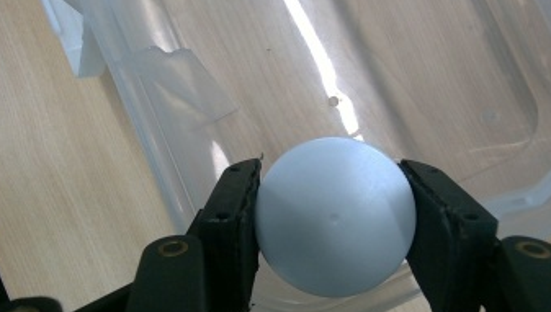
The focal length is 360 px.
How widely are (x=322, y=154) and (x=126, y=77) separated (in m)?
0.069

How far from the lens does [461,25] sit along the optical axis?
0.204 metres

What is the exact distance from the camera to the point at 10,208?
21.7 centimetres

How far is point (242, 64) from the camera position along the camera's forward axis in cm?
21.1

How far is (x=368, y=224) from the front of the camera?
81 mm

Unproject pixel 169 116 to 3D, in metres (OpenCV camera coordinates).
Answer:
(-0.062, -0.023, 0.213)

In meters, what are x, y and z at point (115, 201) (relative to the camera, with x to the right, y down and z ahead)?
(-0.093, 0.027, 0.212)

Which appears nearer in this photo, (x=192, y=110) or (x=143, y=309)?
(x=143, y=309)

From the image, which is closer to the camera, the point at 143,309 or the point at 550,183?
the point at 143,309

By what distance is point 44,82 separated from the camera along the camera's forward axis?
0.221 m

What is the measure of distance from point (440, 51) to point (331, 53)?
64 millimetres

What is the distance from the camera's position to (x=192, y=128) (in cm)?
21.1

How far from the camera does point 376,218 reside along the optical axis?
8.1 cm

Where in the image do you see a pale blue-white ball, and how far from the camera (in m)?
[332, 214], 0.082 m

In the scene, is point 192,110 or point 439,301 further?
point 192,110

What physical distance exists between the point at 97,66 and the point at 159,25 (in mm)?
71

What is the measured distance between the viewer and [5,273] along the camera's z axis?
21.4 centimetres

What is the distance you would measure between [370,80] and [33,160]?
0.670 ft
